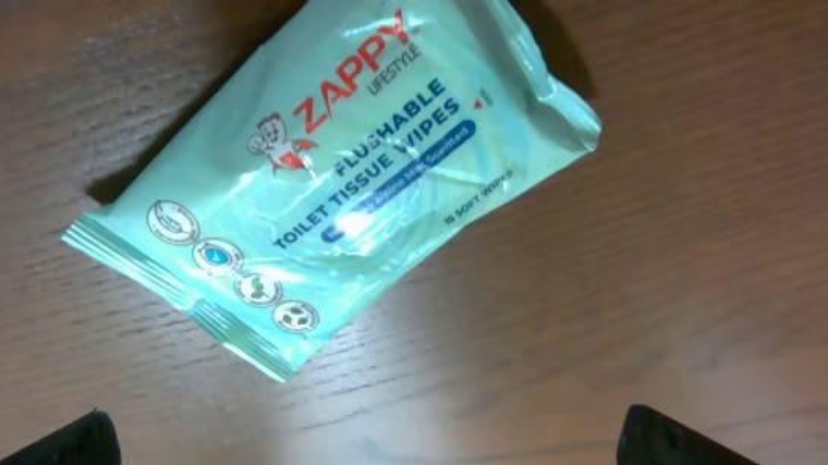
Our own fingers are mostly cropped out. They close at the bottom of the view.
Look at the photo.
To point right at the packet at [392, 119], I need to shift eight millimetres to the right and fifty-five millimetres up.
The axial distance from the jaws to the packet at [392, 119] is fifty-two millimetres.
